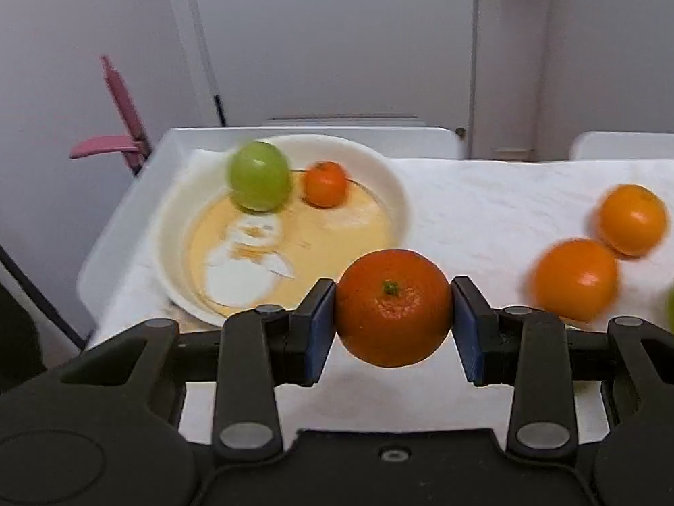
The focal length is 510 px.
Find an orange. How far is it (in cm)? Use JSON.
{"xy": [392, 298], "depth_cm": 13.4}
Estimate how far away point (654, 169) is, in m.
0.431
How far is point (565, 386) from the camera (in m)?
0.073
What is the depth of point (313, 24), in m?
1.293
